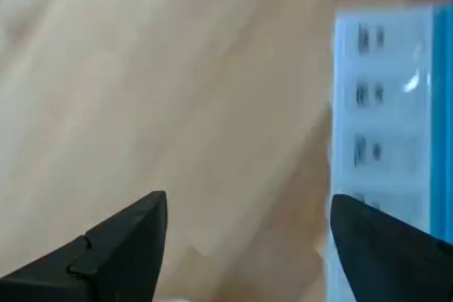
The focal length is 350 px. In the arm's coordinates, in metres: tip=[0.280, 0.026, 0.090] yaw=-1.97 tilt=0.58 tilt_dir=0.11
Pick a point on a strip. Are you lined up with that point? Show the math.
Strip: at (447, 94)
Spot straight below the gripper: (295, 208)
Gap right in the image: about 0.073 m
Gap up in the image: about 0.049 m
Image right, in the arm's axes = (cos(yaw), sin(yaw)) = (cos(-1.97), sin(-1.97)) = (-0.389, -0.921)
Image up, in the arm's axes = (-sin(yaw), cos(yaw)) = (0.921, -0.389)
Move = gap right * image right + gap up * image up = 0.073 * (-0.389, -0.921) + 0.049 * (0.921, -0.389) = (0.017, -0.086) m
New position = tip + move = (0.280, 0.026) + (0.017, -0.086) = (0.297, -0.060) m
Distance to move = sqrt(0.017^2 + (-0.086)^2) = 0.088 m
Lined up (within 0.02 m)? 0.088 >= 0.02, so no
